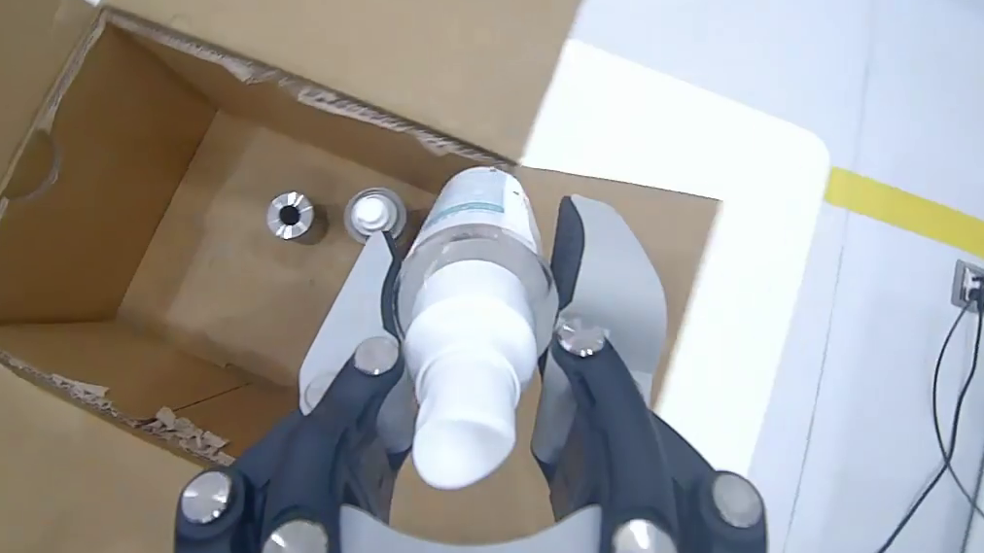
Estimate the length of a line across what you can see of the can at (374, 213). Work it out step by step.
True size ≈ 4.3 cm
Endpoints: (345, 218), (405, 209)
Size in pixels = √((405 - 345)² + (218 - 209)²) = 61 px
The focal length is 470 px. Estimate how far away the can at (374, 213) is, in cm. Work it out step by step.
Distance = focal length · true size / size in pixels = 470 · 4.3 / 61 = 33.1 cm
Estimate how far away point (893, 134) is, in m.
1.151
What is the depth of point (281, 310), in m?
0.423
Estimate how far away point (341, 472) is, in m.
0.072
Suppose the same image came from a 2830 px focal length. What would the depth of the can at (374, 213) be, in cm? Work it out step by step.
Distance = focal length · true size / size in pixels = 2830 · 4.3 / 61 = 199.5 cm
